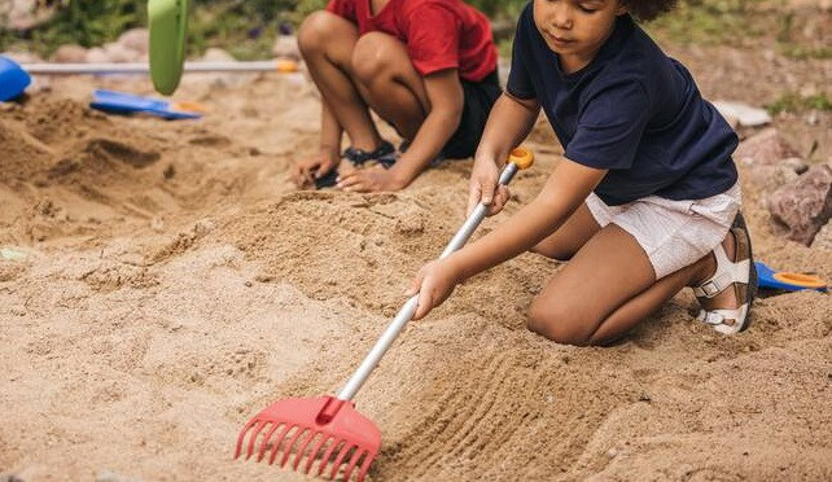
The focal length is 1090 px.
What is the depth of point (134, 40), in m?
5.473
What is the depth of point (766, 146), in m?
4.152
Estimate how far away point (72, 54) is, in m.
5.262
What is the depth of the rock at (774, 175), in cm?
400.8
